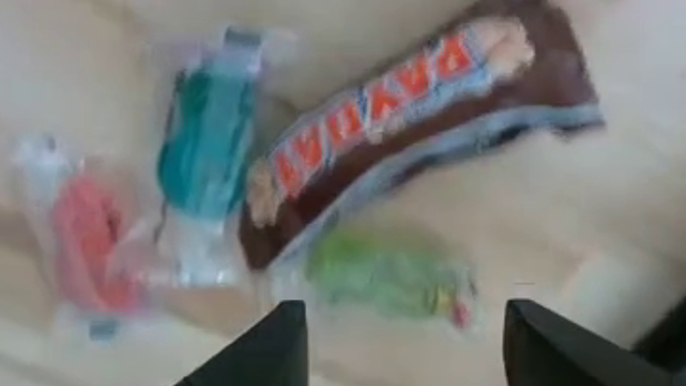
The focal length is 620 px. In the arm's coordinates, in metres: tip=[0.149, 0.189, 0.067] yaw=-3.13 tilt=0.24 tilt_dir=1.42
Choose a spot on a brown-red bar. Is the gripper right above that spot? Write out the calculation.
Brown-red bar: at (413, 115)
Spot straight below the gripper: (415, 147)
Error right in the picture ≈ -0.002 m
Error up in the picture ≈ 0.021 m
Picture right, in the arm's axes = (cos(yaw), sin(yaw)) = (cos(-3.13), sin(-3.13)) = (-1.000, -0.012)
Picture up, in the arm's axes = (-sin(yaw), cos(yaw)) = (0.012, -1.000)
Move = error right × picture right + error up × picture up = -0.002 × (-1.000, -0.012) + 0.021 × (0.012, -1.000) = (0.002, -0.021) m
Goal = tip + move = (0.149, 0.189) + (0.002, -0.021) = (0.151, 0.168) m
Distance to move = √(0.002² + (-0.021)²) = 0.021 m
Lined up (within 0.02 m)? 0.021 ≥ 0.02, so no
